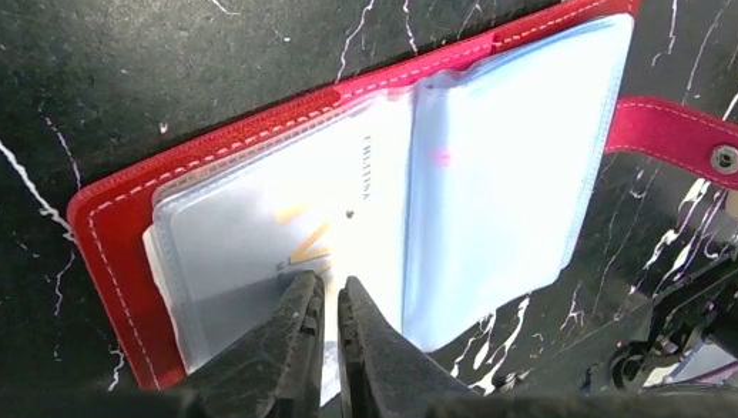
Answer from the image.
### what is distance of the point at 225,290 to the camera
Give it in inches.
5.1 in

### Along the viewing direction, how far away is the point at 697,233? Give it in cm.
34.4 cm

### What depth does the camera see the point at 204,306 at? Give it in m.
0.127 m

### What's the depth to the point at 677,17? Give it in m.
0.203 m

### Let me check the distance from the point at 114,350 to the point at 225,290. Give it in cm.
2.8 cm

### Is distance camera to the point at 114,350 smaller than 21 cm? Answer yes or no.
Yes

